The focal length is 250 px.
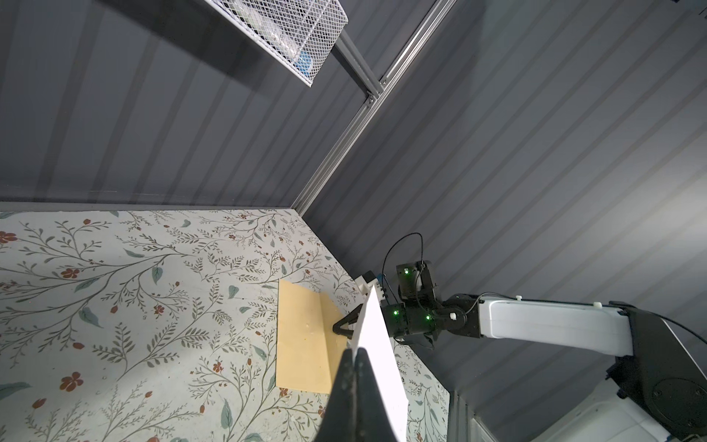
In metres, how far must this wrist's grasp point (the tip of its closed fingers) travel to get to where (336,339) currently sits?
0.486

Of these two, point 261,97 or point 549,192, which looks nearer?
point 261,97

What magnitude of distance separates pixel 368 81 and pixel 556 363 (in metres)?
0.823

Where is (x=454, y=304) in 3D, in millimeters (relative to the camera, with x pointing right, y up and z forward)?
(179, -138, 440)

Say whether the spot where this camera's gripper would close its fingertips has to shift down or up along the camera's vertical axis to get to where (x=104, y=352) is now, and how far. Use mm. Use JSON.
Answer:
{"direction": "down", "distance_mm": 90}

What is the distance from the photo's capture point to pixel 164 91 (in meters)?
0.383

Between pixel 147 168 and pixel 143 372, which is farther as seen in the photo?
pixel 147 168

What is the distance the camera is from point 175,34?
346mm

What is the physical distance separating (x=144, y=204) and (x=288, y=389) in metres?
0.430

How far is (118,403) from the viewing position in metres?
0.263

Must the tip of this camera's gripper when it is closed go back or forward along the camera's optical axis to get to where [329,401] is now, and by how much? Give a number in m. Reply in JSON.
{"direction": "back", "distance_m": 0.025}

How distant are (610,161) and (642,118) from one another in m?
0.096

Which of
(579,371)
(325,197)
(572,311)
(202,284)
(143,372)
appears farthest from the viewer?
(325,197)

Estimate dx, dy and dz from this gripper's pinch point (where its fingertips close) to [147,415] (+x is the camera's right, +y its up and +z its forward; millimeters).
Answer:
(-225, -148, 177)

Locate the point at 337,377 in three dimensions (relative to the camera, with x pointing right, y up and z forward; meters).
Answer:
(-0.005, -0.046, 0.078)

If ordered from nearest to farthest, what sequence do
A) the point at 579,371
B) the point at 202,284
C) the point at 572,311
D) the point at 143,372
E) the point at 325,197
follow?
the point at 143,372, the point at 572,311, the point at 202,284, the point at 579,371, the point at 325,197

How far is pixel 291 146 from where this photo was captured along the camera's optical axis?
26.47 inches

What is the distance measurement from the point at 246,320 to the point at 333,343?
0.194m

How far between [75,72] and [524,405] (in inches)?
41.45

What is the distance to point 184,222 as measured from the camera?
1.628 feet

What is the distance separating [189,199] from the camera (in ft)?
1.842

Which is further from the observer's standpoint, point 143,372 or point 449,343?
point 449,343

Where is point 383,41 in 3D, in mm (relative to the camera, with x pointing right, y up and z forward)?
(76, 432, 639)

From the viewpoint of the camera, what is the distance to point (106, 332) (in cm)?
29.8

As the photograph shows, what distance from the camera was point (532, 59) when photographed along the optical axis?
0.611m

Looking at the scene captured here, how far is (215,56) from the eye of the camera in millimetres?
398

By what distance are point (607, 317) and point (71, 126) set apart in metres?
0.767
